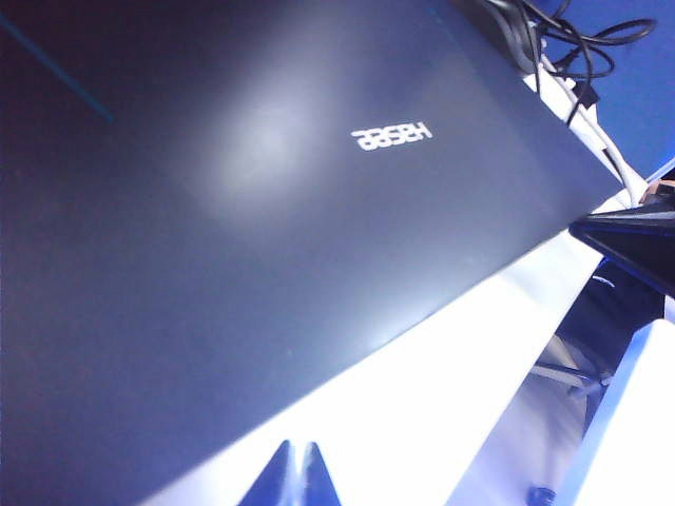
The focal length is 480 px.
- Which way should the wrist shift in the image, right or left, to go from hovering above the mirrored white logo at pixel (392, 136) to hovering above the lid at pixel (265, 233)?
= left
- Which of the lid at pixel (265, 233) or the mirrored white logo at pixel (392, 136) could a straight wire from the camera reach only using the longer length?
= the mirrored white logo
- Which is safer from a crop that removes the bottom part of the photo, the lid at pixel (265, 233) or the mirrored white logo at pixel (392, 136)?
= the mirrored white logo
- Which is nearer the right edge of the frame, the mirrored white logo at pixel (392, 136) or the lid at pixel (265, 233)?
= the mirrored white logo
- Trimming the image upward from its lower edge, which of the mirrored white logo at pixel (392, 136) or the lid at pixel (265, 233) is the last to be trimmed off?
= the mirrored white logo
